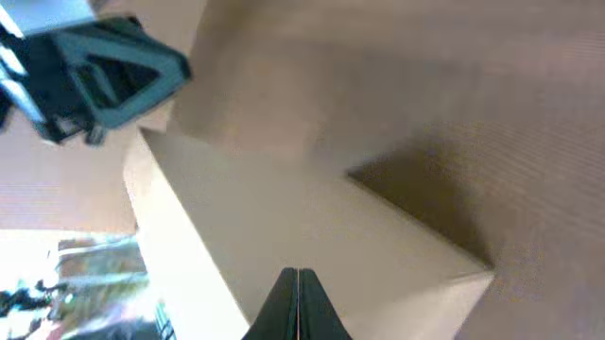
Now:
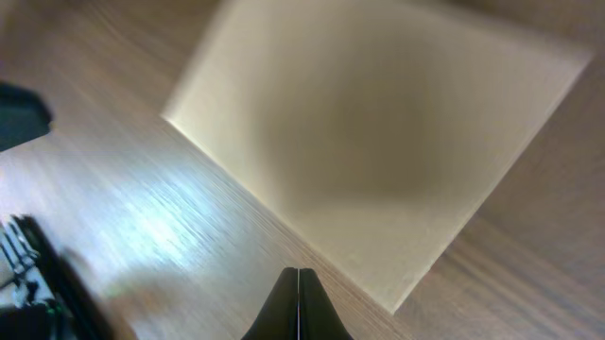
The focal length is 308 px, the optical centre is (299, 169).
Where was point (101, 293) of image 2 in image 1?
out of view
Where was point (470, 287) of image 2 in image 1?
out of view
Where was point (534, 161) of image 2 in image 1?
[506, 314]
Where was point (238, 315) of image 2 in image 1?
out of view
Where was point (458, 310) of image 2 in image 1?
out of view
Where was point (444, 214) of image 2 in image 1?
out of view
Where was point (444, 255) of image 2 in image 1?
out of view
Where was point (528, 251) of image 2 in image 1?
out of view
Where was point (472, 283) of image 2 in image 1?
out of view
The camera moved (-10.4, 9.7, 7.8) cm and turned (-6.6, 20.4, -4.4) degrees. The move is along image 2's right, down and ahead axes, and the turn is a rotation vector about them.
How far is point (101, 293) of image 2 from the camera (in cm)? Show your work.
Match in image 1: out of view, so can't triangulate
Depth by eye ≈ 38.9 cm
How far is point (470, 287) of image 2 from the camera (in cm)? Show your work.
Match in image 1: out of view, so can't triangulate
Depth by eye ≈ 21.7 cm
